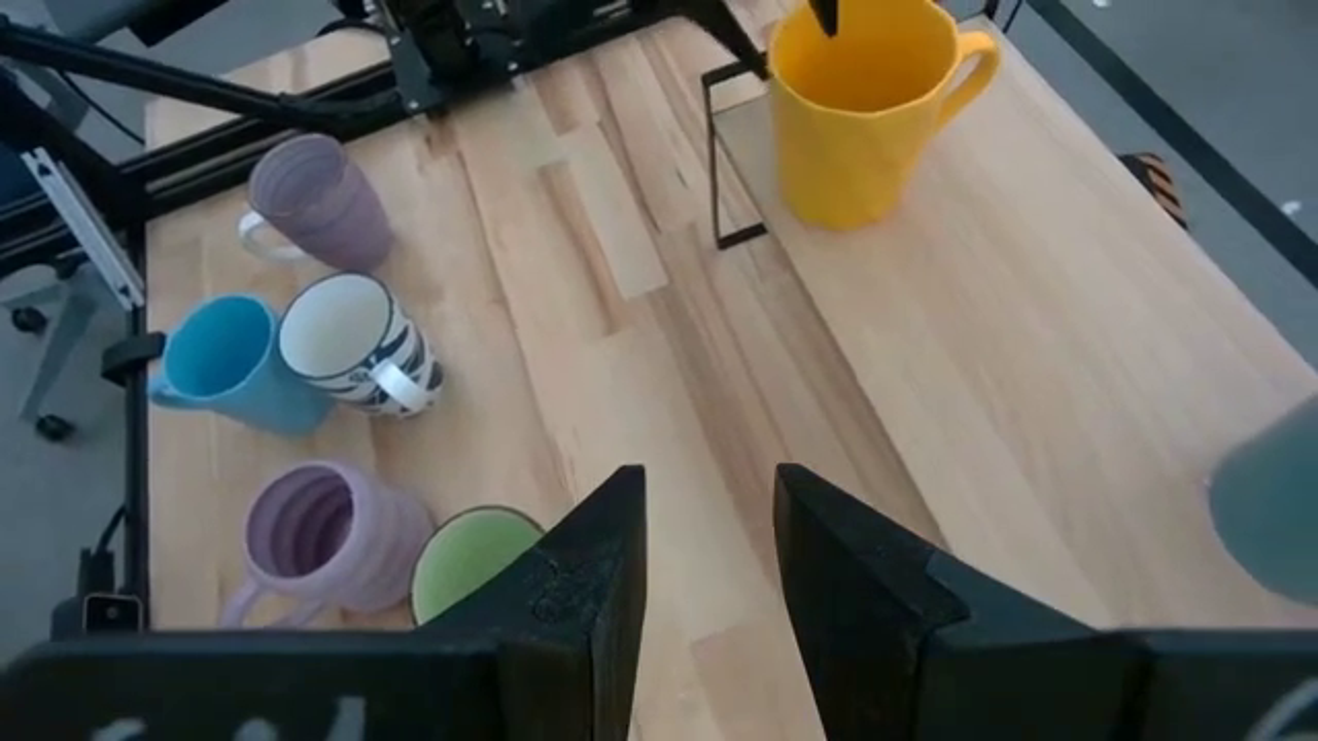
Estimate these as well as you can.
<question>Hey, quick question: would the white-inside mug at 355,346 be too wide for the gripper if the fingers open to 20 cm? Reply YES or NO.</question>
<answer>NO</answer>
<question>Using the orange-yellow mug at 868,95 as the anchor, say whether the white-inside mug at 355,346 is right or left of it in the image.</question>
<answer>left</answer>
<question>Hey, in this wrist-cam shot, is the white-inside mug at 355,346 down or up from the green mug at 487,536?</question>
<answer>up</answer>
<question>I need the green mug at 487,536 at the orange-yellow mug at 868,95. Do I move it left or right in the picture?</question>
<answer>right</answer>
